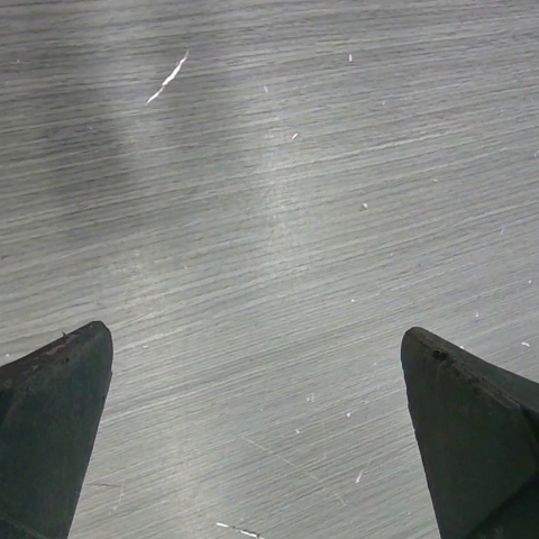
**The small white scratch at (174, 72), relative to the gripper: left side or right side?**
Left

**Moving forward 5.4 centimeters along where it's aimed, does the hand stay short of the small white scratch at (174, 72)?**
Yes

